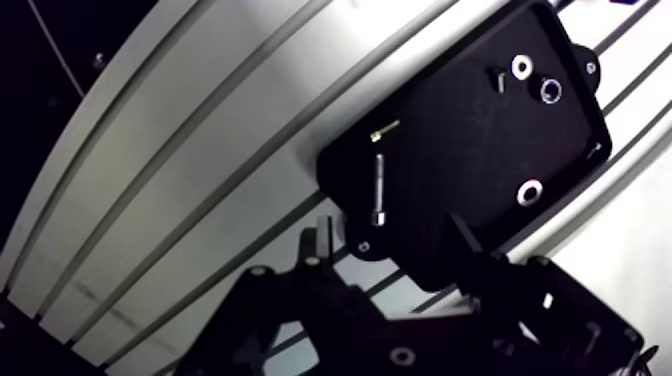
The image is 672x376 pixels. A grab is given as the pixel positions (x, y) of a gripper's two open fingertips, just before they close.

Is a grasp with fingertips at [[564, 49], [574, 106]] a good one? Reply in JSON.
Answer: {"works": false, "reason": "misses"}

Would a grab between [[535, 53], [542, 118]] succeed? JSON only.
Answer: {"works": true}

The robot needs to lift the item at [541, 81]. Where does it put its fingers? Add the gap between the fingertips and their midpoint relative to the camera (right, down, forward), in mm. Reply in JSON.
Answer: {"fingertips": [[532, 114], [548, 60]], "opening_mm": 42, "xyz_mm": [156, -74, 233]}

